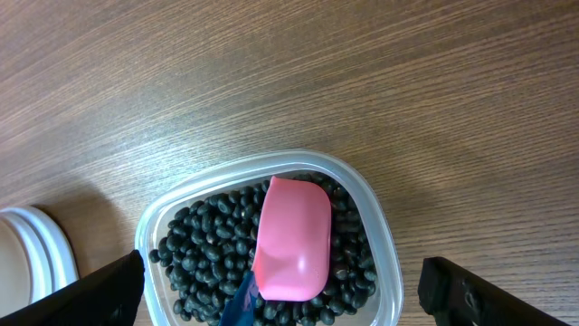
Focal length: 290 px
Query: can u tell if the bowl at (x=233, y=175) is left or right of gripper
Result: left
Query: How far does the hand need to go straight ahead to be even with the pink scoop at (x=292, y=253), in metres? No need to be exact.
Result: 0.05 metres
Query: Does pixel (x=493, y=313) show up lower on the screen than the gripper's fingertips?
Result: yes
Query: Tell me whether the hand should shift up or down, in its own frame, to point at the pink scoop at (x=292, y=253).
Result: down
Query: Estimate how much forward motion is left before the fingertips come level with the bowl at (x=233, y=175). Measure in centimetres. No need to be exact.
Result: 8 centimetres
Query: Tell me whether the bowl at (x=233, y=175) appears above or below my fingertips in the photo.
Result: above
